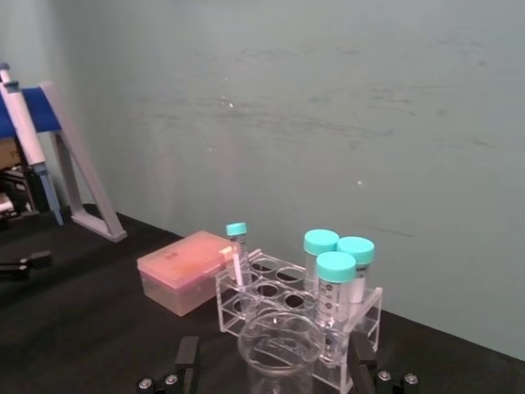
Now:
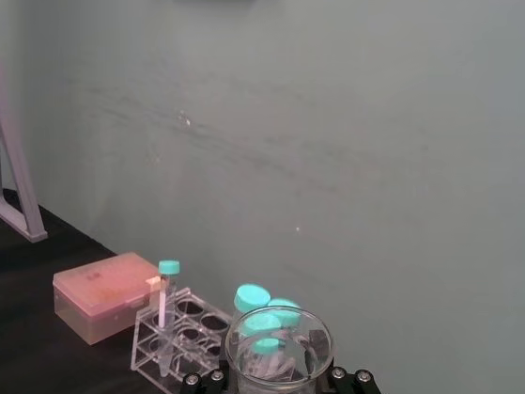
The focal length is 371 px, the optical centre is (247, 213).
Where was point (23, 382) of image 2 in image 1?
[130, 352]
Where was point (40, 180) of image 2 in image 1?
[114, 196]
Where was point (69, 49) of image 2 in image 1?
[112, 69]
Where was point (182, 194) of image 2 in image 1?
[241, 175]
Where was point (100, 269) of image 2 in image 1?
[177, 249]
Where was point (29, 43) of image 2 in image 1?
[79, 75]
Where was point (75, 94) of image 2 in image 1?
[126, 109]
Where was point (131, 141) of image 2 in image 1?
[184, 138]
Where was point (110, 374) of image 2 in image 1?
[203, 338]
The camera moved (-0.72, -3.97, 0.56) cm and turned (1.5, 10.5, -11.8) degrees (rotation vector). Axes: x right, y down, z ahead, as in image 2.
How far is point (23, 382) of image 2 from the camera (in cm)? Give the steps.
Same point in image 1: (130, 352)
Lens distortion: small
Corrected for the turn = (130, 352) rotated by (-1.5, -10.5, 11.8) degrees = (18, 339)
Disparity in y = 339 - 382 = -43 px
Pixels from centre = 339 - 213 = 126 px
Depth = (focal length × move down - pixels from centre × move ahead) / disparity = (371 × (-3.97) - 126 × 0.56) / (-43) = (-1472.87 - 70.56) / (-43) = -1543.43 / (-43) = 35.9 cm
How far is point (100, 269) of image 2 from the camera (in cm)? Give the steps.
Same point in image 1: (177, 249)
Lens distortion: small
Corrected for the turn = (177, 249) rotated by (-1.5, -10.5, 11.8) degrees = (96, 238)
Disparity in y = 238 - 269 = -31 px
Pixels from centre = 238 - 213 = 25 px
Depth = (focal length × move down - pixels from centre × move ahead) / disparity = (371 × (-3.97) - 25 × 0.56) / (-31) = (-1472.87 - 14) / (-31) = -1486.87 / (-31) = 48.0 cm
